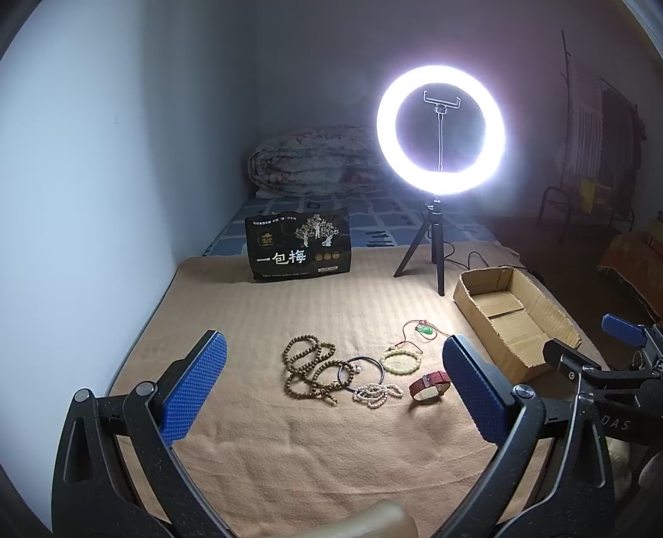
What's the z-distance of the spot at pixel (245, 178) from the camera? Answer in inches. Roughly is fine. 47
What's the distance to the spot at pixel (402, 95) from the camera position? Answer in inches. Roughly is fine. 15
Any idea how far the spot at pixel (309, 137) is from the spot at pixel (472, 342)? Answer in inches. Roughly is fine. 43
How much larger is the depth of the spot at pixel (179, 238) than that of the spot at pixel (402, 317)? Answer in inches. Roughly is fine. 6
